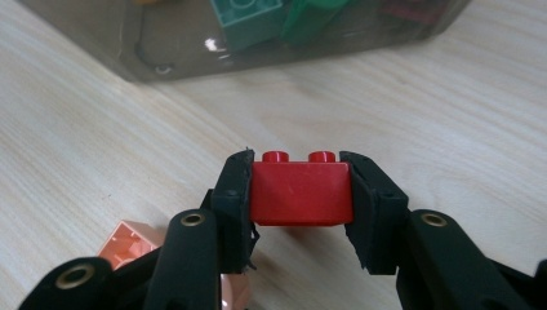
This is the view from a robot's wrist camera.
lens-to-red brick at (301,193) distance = 80 mm
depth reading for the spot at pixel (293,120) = 146 mm
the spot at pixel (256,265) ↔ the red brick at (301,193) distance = 62 mm
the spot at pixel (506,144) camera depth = 132 mm
